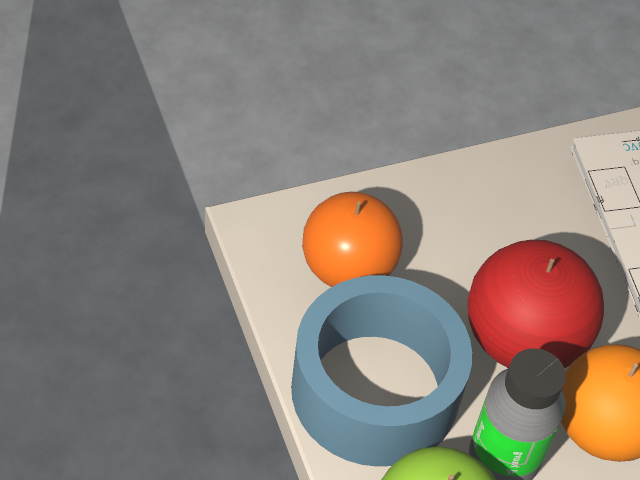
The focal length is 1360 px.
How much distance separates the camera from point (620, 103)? 206.5 cm
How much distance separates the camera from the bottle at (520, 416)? 72.1 cm
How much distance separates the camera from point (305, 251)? 82.8 cm
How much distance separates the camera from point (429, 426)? 75.5 cm
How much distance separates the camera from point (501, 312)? 77.7 cm
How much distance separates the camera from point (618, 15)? 218.1 cm
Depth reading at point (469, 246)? 87.8 cm
